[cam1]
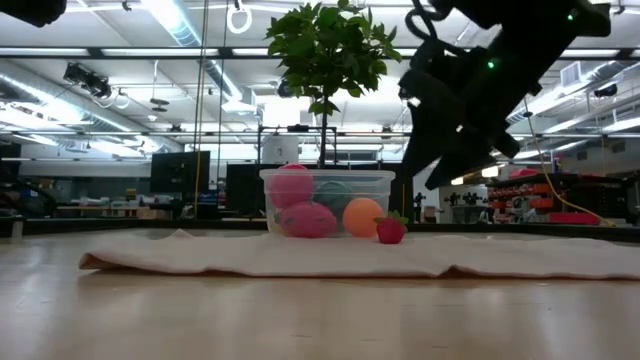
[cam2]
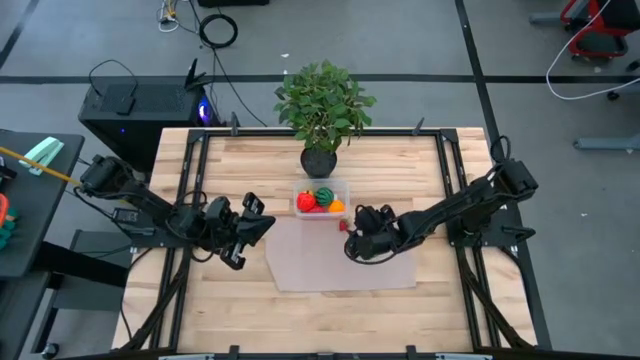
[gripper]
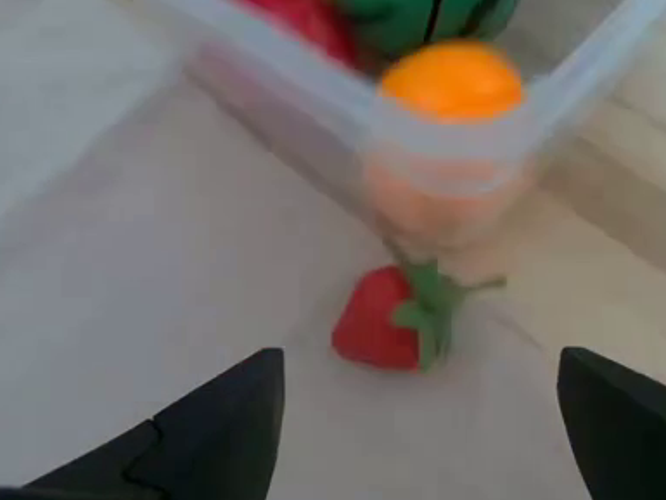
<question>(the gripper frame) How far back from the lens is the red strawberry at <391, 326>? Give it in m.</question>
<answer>approximately 0.165 m</answer>
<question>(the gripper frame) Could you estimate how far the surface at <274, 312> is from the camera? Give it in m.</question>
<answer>approximately 0.192 m</answer>
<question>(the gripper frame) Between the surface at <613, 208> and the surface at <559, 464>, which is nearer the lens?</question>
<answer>the surface at <559, 464></answer>
